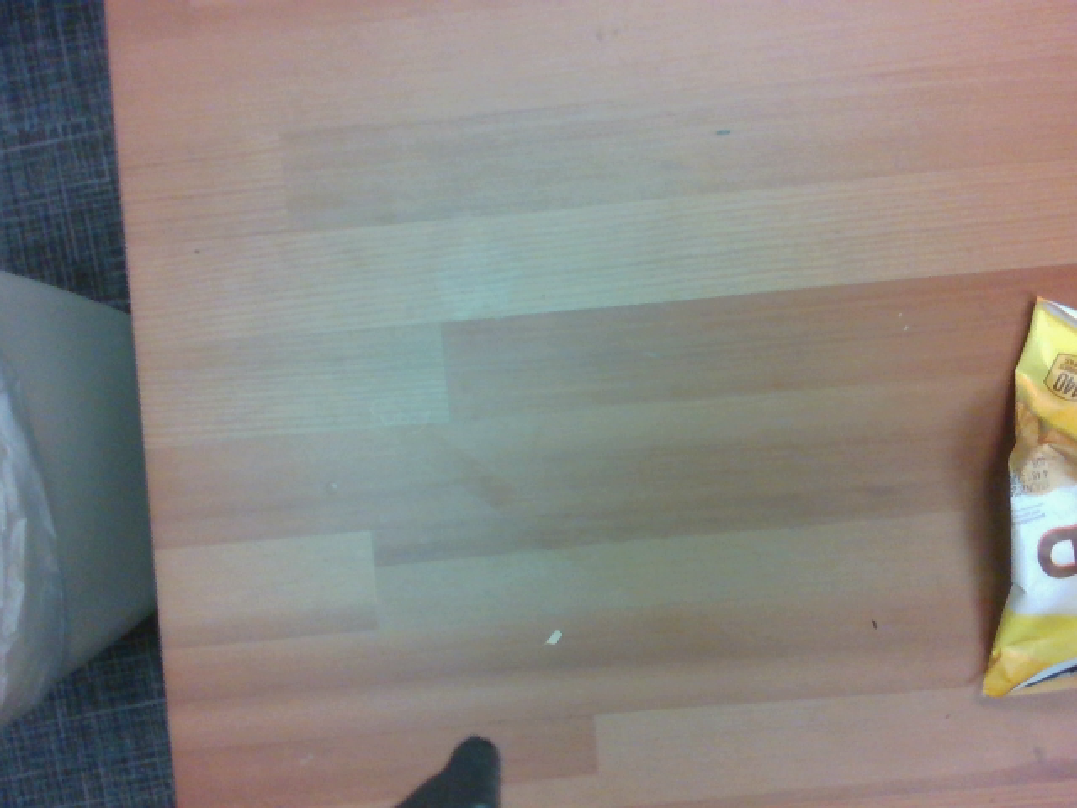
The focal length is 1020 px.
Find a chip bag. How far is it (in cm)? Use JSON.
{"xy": [1037, 504], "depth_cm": 40.5}
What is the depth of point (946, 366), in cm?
43.5
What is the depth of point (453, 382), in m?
0.437
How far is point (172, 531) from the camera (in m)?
0.436
